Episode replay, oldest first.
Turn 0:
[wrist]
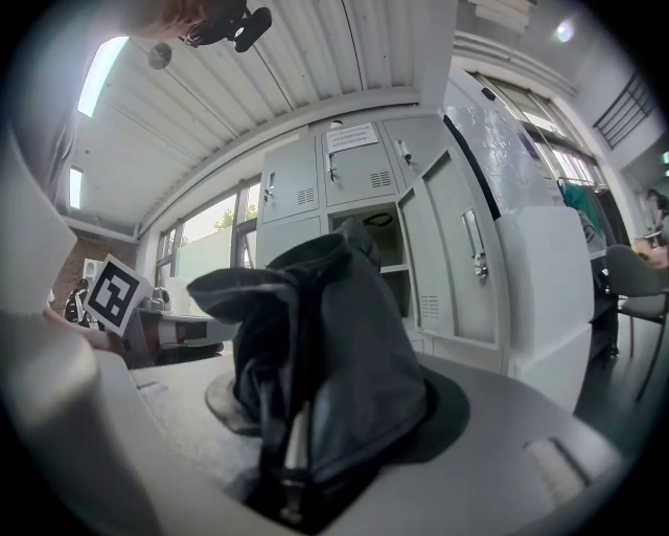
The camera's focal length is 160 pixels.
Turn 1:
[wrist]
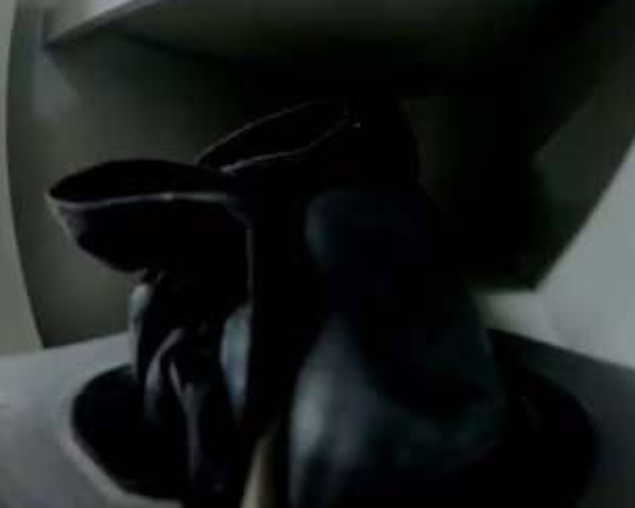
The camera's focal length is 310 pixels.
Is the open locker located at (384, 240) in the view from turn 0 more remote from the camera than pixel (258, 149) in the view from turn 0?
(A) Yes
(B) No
B
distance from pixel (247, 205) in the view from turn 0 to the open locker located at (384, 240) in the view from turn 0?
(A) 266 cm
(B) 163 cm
B
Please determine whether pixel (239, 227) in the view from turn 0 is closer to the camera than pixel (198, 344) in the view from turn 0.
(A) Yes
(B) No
B
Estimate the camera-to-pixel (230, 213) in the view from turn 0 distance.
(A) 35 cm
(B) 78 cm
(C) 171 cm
C
